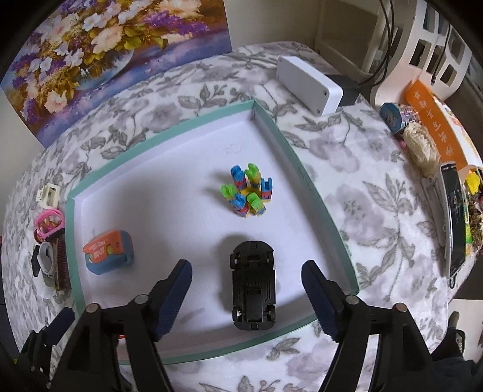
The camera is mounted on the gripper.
Question: Tell me the distance from the viewpoint to the black toy car. Answer in meters. Round it.
Answer: approximately 0.14 m

Question: need width of the black toy car
Answer in meters. Round it.
Answer: approximately 0.03 m

